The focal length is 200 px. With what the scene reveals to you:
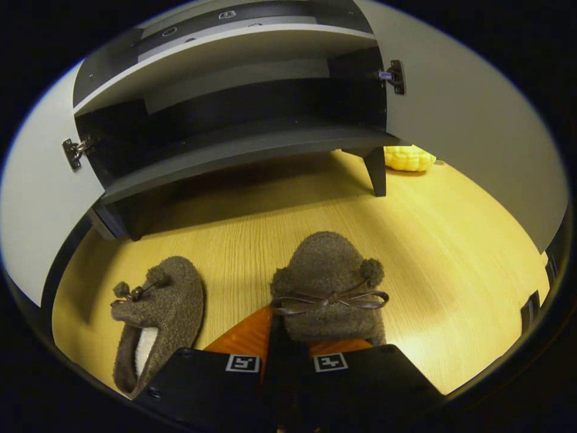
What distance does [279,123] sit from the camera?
350 millimetres

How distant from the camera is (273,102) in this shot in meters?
0.43

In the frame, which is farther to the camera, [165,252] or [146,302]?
[165,252]

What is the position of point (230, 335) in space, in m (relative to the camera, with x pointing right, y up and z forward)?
(-0.032, -0.076, 0.085)

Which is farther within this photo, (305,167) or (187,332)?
(305,167)

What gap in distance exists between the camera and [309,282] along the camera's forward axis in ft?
0.42

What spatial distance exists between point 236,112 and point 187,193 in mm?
276

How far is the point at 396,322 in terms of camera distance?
142 mm

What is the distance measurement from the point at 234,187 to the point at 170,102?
35.8cm

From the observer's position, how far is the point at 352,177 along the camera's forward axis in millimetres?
367

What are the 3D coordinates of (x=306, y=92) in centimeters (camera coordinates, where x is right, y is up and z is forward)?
(5.3, 38.3, 41.9)

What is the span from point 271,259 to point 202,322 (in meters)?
0.12

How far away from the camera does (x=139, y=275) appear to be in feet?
0.72

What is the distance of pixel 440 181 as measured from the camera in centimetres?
33.0

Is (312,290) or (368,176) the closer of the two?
(312,290)

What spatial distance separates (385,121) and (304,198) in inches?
7.75

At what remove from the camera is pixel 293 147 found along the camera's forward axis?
223 mm
